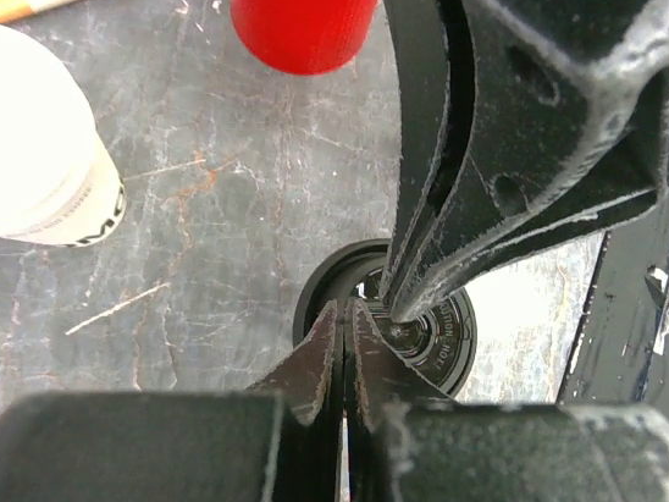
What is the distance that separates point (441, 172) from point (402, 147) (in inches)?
0.48

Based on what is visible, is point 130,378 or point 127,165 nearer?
point 130,378

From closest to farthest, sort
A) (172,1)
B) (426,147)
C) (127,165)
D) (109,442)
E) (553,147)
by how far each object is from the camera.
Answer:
(109,442) < (553,147) < (426,147) < (127,165) < (172,1)

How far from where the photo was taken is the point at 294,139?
1.155ft

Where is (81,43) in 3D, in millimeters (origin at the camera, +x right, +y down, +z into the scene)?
(-179, -147, 339)

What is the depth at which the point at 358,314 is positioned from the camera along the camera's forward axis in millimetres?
128

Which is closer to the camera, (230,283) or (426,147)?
(426,147)

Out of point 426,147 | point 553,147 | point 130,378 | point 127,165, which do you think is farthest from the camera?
point 127,165

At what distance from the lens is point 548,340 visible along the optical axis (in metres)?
0.36

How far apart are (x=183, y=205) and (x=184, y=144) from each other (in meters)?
0.04

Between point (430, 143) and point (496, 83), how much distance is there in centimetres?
3.4

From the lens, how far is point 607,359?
0.36 metres

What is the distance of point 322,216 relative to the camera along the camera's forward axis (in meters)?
0.35

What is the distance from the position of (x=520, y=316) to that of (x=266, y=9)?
278 millimetres

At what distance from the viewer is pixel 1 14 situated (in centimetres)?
32.4

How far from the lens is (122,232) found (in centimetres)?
32.4

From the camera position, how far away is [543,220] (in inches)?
4.36

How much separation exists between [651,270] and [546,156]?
0.39 metres

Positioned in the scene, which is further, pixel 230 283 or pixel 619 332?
pixel 619 332

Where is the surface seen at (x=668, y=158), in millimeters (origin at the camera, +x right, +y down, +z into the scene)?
(55, -15, 76)

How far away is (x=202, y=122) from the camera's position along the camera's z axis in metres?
0.34

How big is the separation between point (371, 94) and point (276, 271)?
0.15 metres

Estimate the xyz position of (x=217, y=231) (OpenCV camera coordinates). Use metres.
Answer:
(-0.080, -0.014, 0.333)
